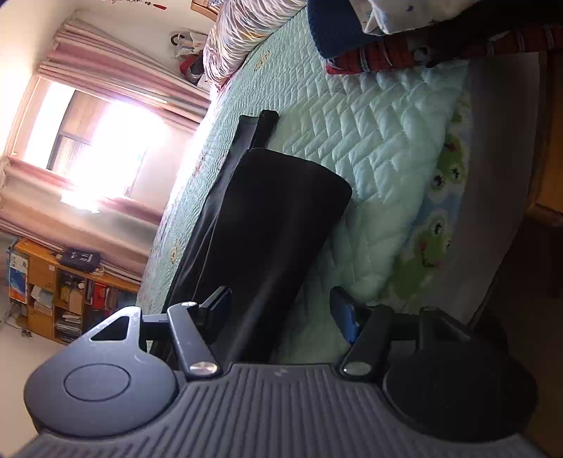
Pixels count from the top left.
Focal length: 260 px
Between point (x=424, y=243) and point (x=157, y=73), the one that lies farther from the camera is point (x=157, y=73).
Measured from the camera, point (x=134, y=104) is 1.98 m away.
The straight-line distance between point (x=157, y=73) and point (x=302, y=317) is 2.60 m.
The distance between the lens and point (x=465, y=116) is 0.11 m.
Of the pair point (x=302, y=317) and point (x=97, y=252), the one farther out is point (x=97, y=252).
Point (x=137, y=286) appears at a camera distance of 2.26 m.
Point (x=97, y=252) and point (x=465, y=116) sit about 2.83 m from each other.
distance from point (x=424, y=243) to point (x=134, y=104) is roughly 2.65 m
